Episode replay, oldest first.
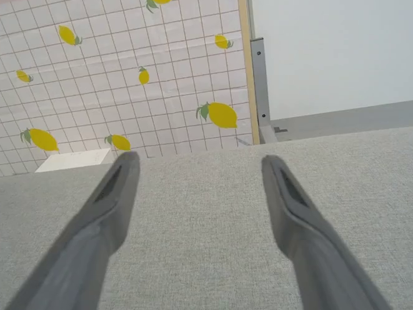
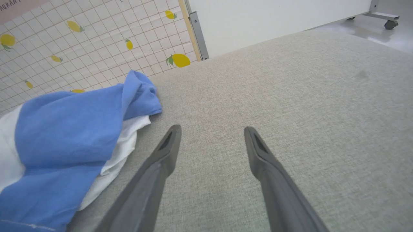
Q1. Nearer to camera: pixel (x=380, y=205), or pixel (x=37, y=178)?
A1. Pixel (x=380, y=205) is closer.

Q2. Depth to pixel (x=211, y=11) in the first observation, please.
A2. Depth: 30.4 inches.

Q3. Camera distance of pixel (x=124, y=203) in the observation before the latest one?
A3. Approximately 3.5 inches.

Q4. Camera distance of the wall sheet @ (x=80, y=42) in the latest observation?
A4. I'd estimate 28.2 inches.

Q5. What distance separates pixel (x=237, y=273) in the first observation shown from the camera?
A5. The depth is 9.5 inches.

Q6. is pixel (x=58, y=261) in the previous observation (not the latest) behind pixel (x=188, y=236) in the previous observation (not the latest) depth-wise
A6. no

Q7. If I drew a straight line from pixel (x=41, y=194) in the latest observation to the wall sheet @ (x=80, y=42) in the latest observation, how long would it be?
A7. Best guess: 33.3 inches.

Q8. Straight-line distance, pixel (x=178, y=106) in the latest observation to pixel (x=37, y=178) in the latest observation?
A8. Roughly 6.3 inches.

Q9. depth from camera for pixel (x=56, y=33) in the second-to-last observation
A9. Its depth is about 31.7 inches.

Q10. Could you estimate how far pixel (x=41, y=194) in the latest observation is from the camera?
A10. That's 4.9 inches.

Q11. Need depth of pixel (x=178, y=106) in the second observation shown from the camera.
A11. The camera is 9.0 inches from pixel (x=178, y=106) in the second observation shown.

